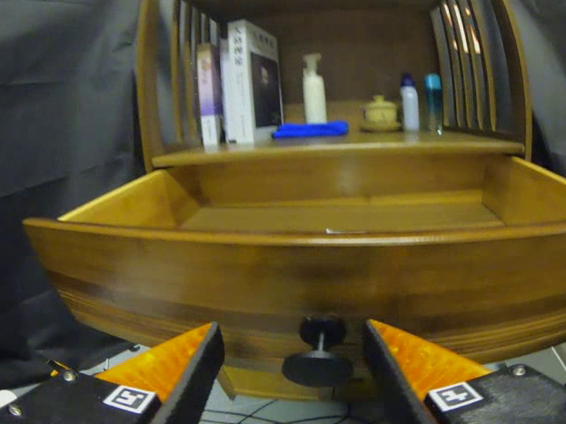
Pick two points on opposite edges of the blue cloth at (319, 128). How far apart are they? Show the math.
Actual span ≈ 13.7 cm
Edges: (275, 131), (347, 127)
Span in the image = √((347 - 275)² + (131 - 127)²) = 72 px
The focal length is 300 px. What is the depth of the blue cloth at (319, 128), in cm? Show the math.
Depth = focal length × actual span / span in the image = 300 × 13.7 / 72 = 57.1 cm
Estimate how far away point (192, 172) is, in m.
0.471
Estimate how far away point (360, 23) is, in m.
0.579
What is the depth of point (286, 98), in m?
0.674
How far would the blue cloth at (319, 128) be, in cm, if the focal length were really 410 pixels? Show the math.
Depth = focal length × actual span / span in the image = 410 × 13.7 / 72 = 78.0 cm
